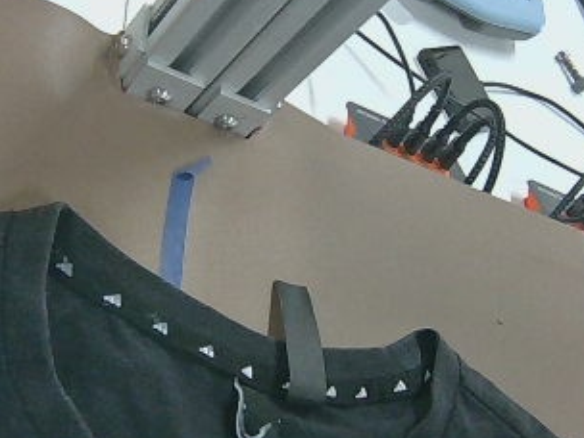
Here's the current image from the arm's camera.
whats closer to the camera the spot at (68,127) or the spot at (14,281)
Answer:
The spot at (14,281).
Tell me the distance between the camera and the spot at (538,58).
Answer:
81.1 cm.
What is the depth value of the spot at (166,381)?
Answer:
32.3 cm.
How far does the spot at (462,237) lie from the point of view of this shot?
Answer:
46.5 cm.
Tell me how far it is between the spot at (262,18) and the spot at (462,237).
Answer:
18.4 cm.
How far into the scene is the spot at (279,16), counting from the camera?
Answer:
33.4 cm.
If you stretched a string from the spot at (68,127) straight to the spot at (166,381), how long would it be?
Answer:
10.7 cm.
